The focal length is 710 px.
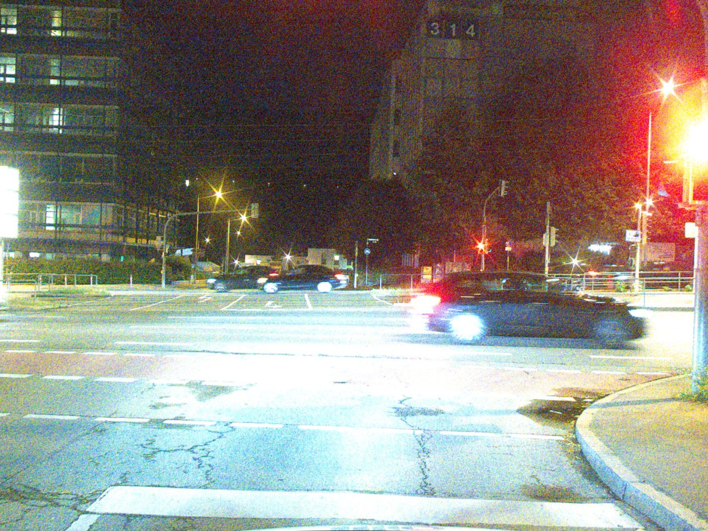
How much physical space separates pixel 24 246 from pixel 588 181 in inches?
1772

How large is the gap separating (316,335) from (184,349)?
3.54 meters

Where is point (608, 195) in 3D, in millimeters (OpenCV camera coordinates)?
(17898, -4690, 50367)

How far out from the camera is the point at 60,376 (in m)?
9.54

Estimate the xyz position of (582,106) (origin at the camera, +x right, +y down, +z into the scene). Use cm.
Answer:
(1705, -1128, 5325)

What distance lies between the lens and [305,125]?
27.7 meters

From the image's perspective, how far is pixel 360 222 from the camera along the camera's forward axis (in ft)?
193

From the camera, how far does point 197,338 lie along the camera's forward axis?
575 inches

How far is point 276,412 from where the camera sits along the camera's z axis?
25.0 feet

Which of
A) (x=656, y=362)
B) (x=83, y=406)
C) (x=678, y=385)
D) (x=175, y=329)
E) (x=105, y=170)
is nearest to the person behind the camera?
(x=83, y=406)

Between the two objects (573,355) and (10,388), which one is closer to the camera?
(10,388)

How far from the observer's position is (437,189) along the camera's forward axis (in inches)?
2064

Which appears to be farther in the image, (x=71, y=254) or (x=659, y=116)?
(x=71, y=254)

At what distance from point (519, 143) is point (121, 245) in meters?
32.7

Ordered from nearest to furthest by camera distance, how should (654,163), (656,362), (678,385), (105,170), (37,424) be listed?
(37,424) → (678,385) → (656,362) → (654,163) → (105,170)

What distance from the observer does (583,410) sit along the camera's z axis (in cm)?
826

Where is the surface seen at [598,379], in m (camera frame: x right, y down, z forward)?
(3.58, 1.59, 10.52)

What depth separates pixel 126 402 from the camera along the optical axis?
7.89m

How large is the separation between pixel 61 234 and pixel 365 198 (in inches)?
996

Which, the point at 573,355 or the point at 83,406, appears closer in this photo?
the point at 83,406

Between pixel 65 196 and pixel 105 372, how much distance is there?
53446 millimetres

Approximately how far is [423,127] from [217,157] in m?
38.5

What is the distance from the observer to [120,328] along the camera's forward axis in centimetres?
1683
